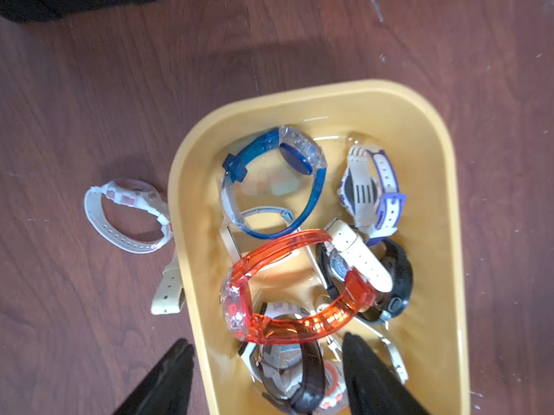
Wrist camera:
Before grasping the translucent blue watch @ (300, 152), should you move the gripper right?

yes

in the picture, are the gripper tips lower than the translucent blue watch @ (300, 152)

Yes.

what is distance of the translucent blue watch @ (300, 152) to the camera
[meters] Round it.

In this image, the depth of the translucent blue watch @ (300, 152) is roughly 0.17 m.

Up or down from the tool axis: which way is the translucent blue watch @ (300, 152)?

For pointing at the translucent blue watch @ (300, 152), the required vertical shift in the end effector's frame is up.

